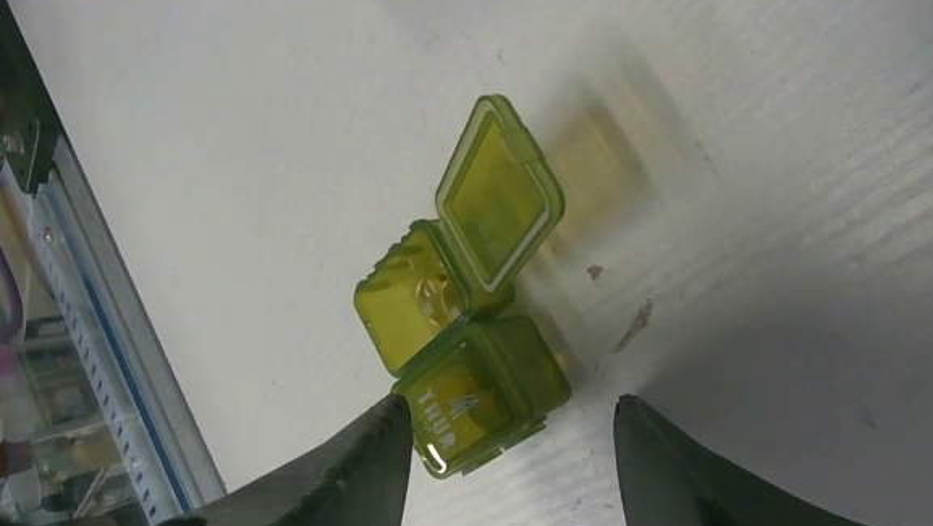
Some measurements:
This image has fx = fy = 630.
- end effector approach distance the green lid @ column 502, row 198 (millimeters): 20
